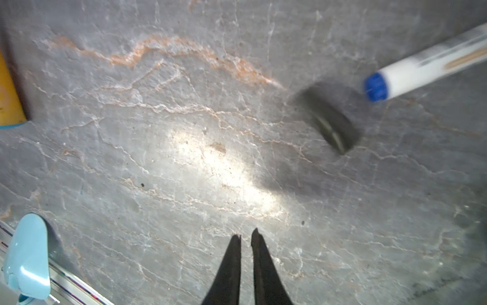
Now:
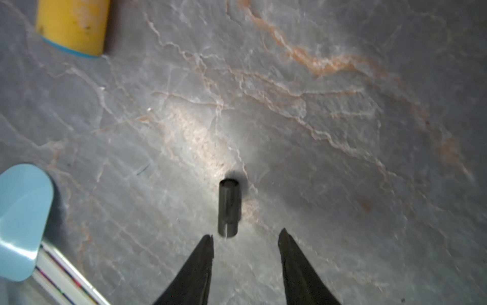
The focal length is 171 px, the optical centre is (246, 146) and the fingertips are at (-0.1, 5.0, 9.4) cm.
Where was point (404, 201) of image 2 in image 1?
[243, 130]
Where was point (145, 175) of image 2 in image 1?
[85, 192]
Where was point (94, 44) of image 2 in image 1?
[10, 116]
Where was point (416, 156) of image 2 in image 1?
[227, 89]
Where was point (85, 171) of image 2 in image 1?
[56, 205]
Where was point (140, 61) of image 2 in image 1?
[45, 114]
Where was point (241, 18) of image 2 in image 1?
[76, 56]
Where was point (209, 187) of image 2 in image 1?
[120, 182]
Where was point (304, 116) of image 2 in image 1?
[142, 100]
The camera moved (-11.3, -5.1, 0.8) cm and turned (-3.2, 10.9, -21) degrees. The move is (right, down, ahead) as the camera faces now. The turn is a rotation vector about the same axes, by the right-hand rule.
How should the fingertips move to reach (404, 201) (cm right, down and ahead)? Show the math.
Match in image 1: (243, 130)
Lens distortion: small
With the camera's turn undone = (243, 130) rotated by (3.2, -10.9, 21) degrees = (218, 114)
Parallax in x = 218 - 404 = -186 px
Pixels from centre = 218 - 246 = -28 px
Depth = (focal length · move right - pixels from centre · move ahead) / parallax = (171 · (-11.3) - (-28) · 0.8) / (-186) = (-1932.3 - (-22.4)) / (-186) = -1909.9 / (-186) = 10.3 cm
Right of the camera ≈ 9.6 cm
Down from the camera ≈ 3.1 cm
Offset = (right, down, depth) - fingertips = (9.6, 3.1, 10.3) - (-0.1, 5.0, 9.4) = (9.7, -1.9, 0.9) cm
Would the fingertips close on that exact spot? no
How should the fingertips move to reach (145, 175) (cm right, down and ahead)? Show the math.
Match in image 1: (85, 192)
Lens distortion: small
With the camera's turn undone = (85, 192) rotated by (3.2, -10.9, 21) degrees = (4, 110)
Parallax in x = 4 - 145 = -141 px
Pixels from centre = 4 - 246 = -242 px
Depth = (focal length · move right - pixels from centre · move ahead) / parallax = (171 · (-11.3) - (-242) · 0.8) / (-141) = (-1932.3 - (-193.6)) / (-141) = -1738.7 / (-141) = 12.3 cm
Right of the camera = (x - centre x) · depth / focal length = (145 - 246) · 12.3 / 171 = -7.3 cm
Down from the camera = (y - centre y) · depth / focal length = (175 - 146) · 12.3 / 171 = 2.1 cm
Offset = (right, down, depth) - fingertips = (-7.3, 2.1, 12.3) - (-0.1, 5.0, 9.4) = (-7.2, -2.9, 2.9) cm
Would the fingertips close on that exact spot? no
